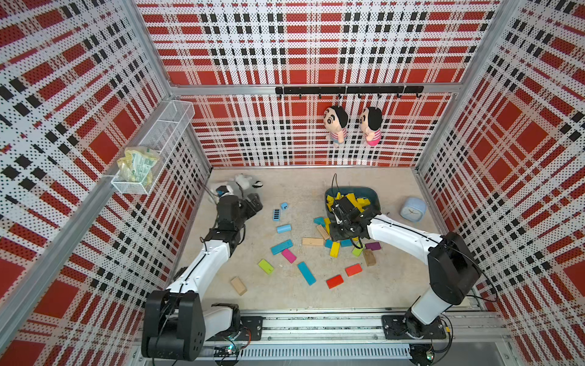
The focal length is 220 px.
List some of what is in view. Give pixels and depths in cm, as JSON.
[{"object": "blue-shirt hanging plush doll", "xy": [335, 118], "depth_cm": 92.6}, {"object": "yellow-green packet in basket", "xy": [137, 163], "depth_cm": 63.7}, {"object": "teal triangular block", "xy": [320, 220], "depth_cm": 99.6}, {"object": "black hook rail", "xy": [279, 91], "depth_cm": 89.7}]
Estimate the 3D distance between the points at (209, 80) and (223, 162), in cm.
46.5
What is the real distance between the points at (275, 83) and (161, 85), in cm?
44.9
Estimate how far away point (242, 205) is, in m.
0.767
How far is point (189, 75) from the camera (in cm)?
88.3
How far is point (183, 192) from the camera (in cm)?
104.5
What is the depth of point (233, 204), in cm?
65.2
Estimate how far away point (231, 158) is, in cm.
124.2
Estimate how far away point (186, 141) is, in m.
1.079
